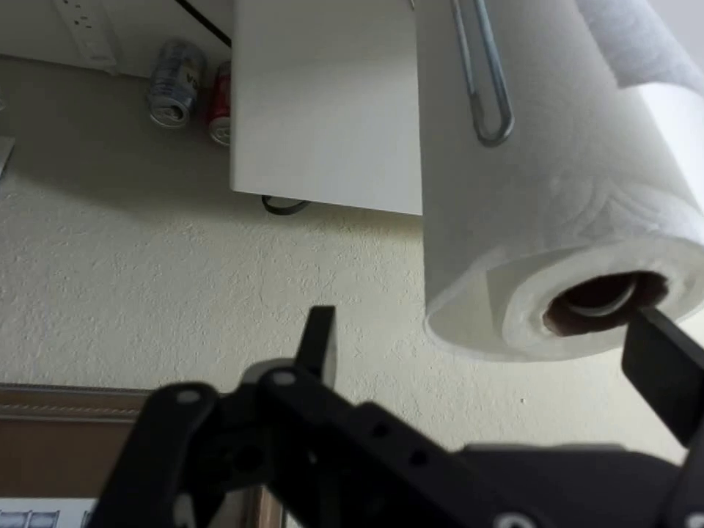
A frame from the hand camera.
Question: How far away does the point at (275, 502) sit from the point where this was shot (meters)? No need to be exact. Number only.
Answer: 0.52

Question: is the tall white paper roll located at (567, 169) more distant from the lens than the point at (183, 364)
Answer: nope

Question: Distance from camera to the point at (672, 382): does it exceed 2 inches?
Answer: yep

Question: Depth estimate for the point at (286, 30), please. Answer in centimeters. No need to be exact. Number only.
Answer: 41

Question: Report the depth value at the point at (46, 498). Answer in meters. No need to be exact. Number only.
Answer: 0.49

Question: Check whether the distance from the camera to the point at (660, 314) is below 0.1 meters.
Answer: nope

